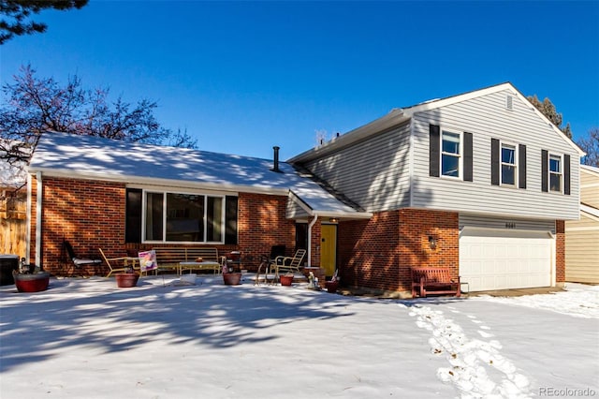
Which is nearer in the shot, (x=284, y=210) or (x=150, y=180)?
(x=150, y=180)

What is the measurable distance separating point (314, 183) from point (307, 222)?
2.21 metres

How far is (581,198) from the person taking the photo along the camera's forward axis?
64.1ft

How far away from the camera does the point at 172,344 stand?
5320mm

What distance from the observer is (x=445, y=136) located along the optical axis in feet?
43.1

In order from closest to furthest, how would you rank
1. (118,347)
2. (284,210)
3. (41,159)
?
(118,347)
(41,159)
(284,210)

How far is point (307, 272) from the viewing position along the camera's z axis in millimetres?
12297

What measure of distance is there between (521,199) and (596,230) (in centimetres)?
597

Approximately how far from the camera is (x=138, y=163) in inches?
531

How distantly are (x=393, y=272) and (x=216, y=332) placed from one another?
25.6 feet

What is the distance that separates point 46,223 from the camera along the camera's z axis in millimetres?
11164

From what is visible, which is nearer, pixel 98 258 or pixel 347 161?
pixel 98 258

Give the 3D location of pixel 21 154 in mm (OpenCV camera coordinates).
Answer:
(-13684, -2231, 20766)

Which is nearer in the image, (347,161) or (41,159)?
(41,159)

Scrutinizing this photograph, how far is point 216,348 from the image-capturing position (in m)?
5.23

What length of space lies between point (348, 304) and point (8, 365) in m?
6.09

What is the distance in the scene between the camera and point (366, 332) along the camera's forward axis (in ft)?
21.1

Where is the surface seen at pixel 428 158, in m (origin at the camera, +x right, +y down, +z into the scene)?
(3.84, -1.21, 12.60)

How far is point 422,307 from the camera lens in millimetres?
9523

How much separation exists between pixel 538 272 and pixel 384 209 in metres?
7.16

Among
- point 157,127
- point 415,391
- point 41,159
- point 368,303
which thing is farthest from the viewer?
point 157,127

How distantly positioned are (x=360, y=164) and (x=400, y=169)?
2.24 metres

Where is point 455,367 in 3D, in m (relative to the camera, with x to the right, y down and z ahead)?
(1.83, 1.98, 4.97)
